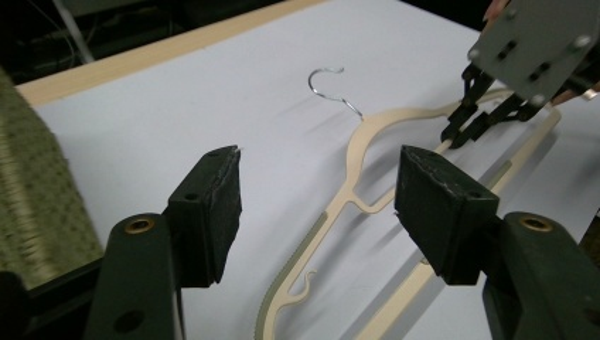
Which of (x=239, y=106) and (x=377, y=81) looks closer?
(x=239, y=106)

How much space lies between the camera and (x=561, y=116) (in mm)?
368

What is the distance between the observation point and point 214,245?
0.262 feet

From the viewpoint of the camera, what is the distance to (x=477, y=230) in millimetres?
77

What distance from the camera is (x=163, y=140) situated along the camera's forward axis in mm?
336

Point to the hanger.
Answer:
(368, 142)

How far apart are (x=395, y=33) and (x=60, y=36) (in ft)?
6.633

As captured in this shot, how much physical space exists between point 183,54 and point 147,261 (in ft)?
1.499

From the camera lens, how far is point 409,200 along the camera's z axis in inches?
3.94

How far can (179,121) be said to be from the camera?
357 mm

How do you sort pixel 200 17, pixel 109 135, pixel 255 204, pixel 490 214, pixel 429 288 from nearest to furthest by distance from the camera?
pixel 490 214 → pixel 429 288 → pixel 255 204 → pixel 109 135 → pixel 200 17

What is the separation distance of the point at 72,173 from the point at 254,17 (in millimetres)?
422

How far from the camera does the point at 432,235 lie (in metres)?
0.087

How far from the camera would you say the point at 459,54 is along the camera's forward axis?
479 mm

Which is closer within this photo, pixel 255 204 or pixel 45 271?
pixel 45 271

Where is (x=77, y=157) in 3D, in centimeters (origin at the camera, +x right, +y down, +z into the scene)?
(-23.1, -1.3, 31.6)

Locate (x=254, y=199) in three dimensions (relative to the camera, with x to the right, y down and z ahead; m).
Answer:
(-0.044, 0.027, 0.290)

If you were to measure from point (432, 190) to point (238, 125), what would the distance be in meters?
0.295
